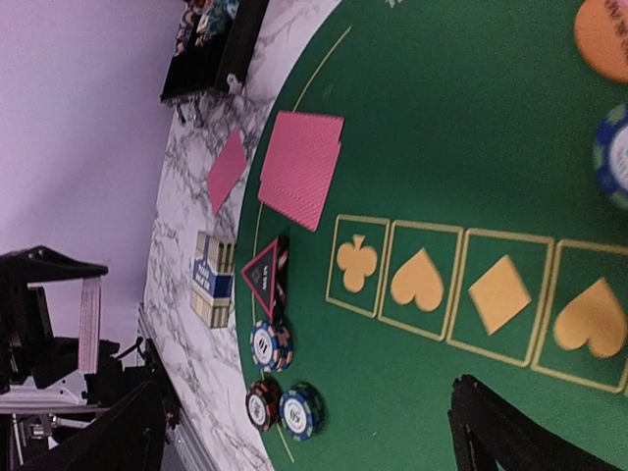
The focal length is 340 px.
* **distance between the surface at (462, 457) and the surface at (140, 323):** 760 millimeters.
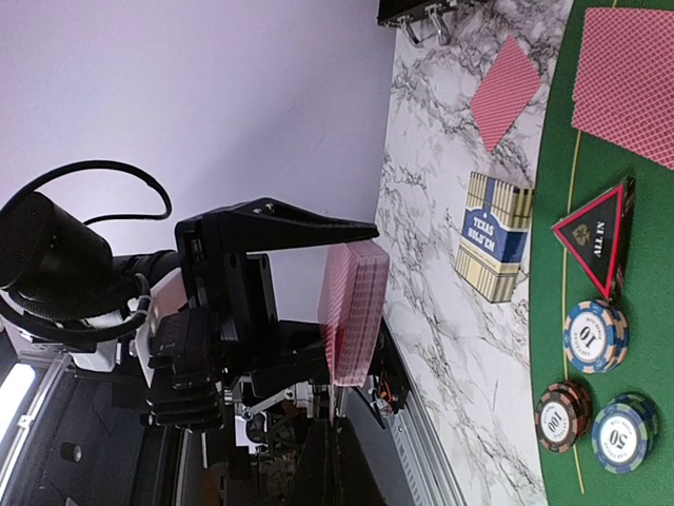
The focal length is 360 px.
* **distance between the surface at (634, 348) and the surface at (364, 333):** 146 millimeters.
